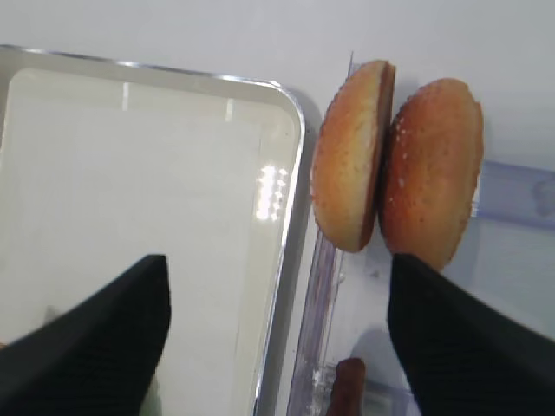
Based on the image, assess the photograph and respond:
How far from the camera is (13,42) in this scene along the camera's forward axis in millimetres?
323

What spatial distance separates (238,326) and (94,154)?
0.161 m

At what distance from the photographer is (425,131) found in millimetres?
176

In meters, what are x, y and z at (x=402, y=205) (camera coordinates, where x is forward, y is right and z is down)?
(0.181, 0.052, 0.005)

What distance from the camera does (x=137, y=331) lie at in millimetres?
97

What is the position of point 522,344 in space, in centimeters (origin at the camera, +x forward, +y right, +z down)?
(7.3, 4.2, 2.6)

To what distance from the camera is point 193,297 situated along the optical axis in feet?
0.978

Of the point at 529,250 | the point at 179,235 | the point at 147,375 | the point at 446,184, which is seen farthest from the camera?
the point at 179,235

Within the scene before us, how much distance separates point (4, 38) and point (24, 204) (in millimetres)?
128

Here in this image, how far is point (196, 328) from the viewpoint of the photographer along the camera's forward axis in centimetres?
29.9

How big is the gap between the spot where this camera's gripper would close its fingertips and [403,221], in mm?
81

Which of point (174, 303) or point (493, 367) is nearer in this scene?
point (493, 367)

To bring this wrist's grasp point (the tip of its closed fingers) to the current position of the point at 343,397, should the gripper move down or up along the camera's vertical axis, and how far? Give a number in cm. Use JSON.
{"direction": "down", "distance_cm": 7.2}

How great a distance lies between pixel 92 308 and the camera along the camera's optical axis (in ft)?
0.285

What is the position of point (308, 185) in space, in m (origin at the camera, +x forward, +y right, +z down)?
(0.272, 0.018, -0.006)

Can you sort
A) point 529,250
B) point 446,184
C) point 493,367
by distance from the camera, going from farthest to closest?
point 529,250
point 446,184
point 493,367

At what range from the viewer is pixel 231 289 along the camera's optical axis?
0.955 ft

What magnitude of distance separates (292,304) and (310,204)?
0.068 metres

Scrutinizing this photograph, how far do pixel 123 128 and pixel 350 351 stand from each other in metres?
0.218

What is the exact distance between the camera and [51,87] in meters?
0.316

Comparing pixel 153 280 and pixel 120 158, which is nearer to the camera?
pixel 153 280

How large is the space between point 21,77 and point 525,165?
0.353 m

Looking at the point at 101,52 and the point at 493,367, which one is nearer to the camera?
the point at 493,367

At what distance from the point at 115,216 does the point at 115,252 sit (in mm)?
27

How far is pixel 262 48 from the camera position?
0.915 feet

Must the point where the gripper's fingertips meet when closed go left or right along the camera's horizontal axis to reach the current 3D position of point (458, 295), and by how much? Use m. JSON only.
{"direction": "right", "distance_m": 0.040}

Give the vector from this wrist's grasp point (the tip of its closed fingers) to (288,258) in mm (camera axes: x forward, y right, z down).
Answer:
(156, 6, 17)
